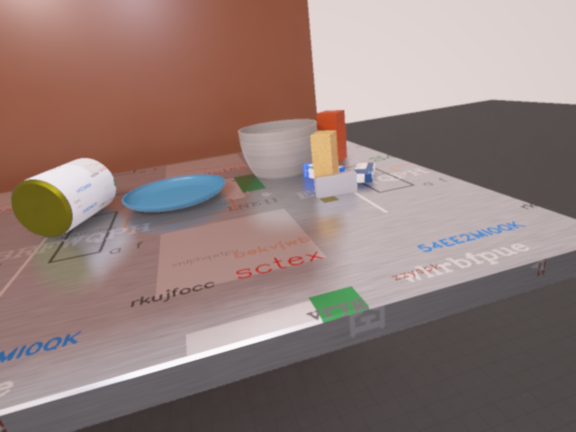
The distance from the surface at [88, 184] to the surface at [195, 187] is 14.9cm.
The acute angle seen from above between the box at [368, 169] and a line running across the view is 75 degrees.
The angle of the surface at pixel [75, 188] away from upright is 25 degrees.
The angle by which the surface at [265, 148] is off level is 85 degrees.
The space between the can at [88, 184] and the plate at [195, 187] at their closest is 1.4cm.
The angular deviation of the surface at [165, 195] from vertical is 90 degrees.
